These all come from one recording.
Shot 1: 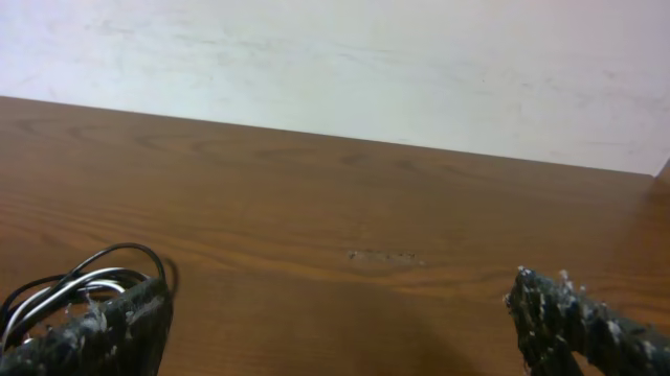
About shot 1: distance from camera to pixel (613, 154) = 56.5 cm
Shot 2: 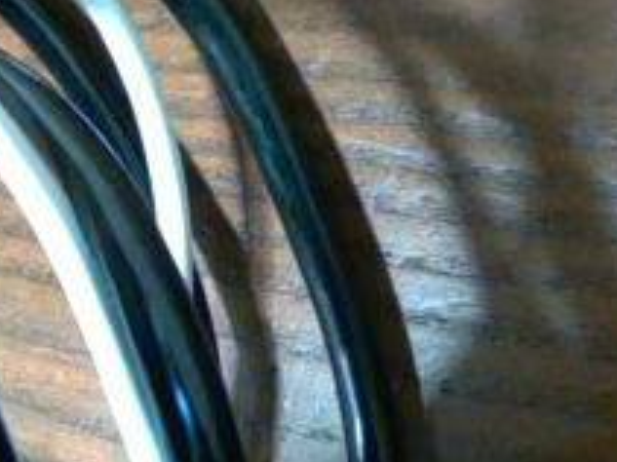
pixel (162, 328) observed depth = 7.9 cm
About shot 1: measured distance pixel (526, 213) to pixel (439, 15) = 30.3 cm
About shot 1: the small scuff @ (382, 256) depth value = 35.4 cm
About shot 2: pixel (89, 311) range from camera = 7.9 cm
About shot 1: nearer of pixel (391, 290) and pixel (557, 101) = Pixel (391, 290)
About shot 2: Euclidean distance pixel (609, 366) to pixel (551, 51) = 2.5 cm
